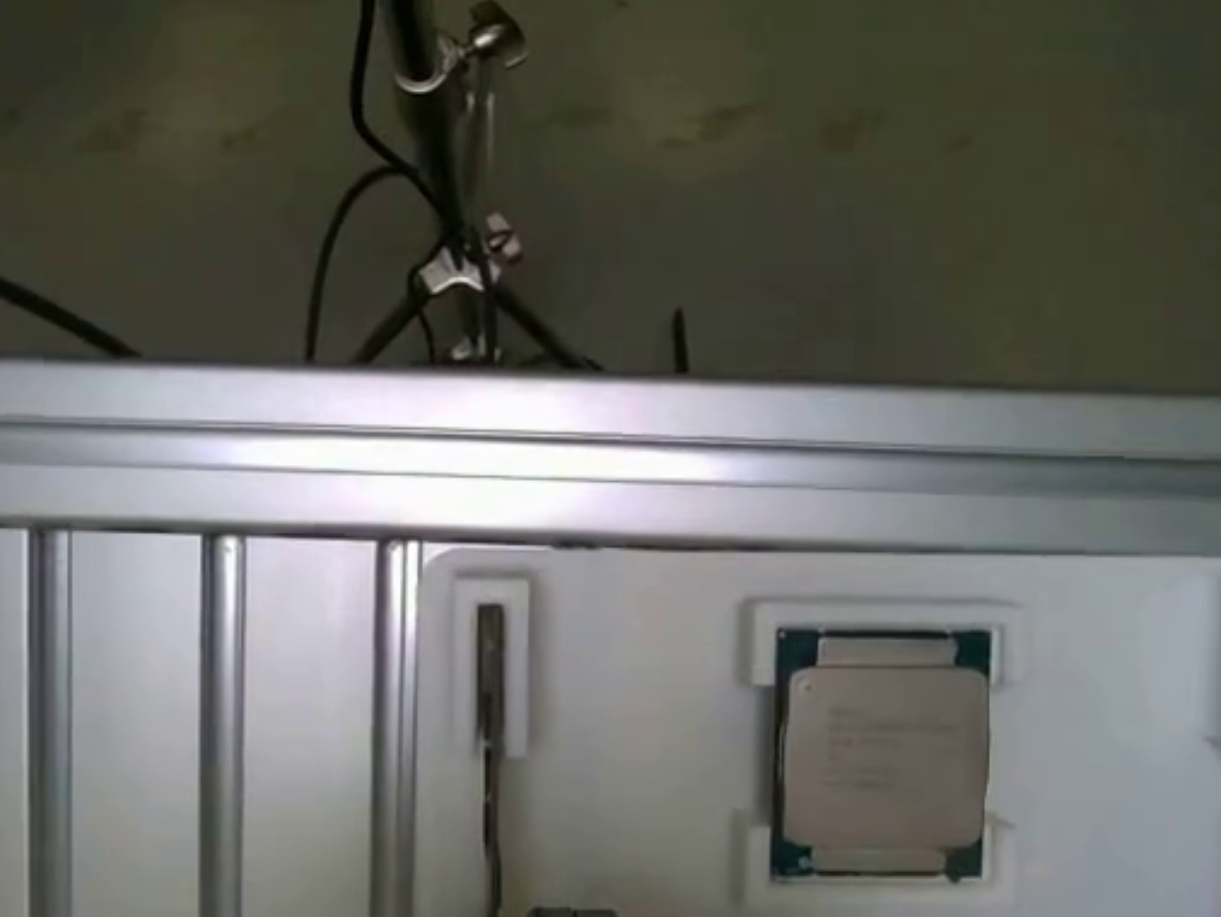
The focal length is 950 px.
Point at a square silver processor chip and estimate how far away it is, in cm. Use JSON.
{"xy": [884, 746], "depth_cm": 19.1}
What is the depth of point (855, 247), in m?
1.042
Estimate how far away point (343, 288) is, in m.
1.040
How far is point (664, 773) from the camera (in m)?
0.205
